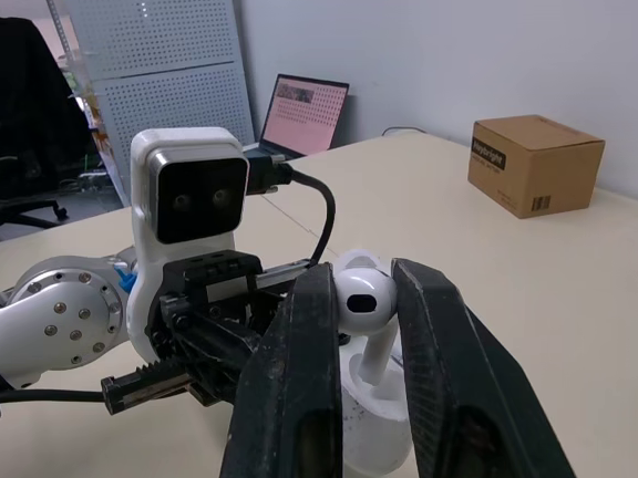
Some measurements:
<question>For the log: distance between pixel <281, 343> and pixel <309, 370> (centimeters)?</question>
<answer>0.8</answer>
<question>How far apart are pixel <441, 446> and pixel <47, 447> in real space, point to point (centimeters)?</question>
<answer>33.3</answer>
<question>What's the depth to pixel <441, 446> (centimeters)?</question>
<answer>6.3</answer>
<question>Who's farther from the camera here, pixel <309, 370> or pixel <351, 284>?</question>
<answer>pixel <351, 284></answer>
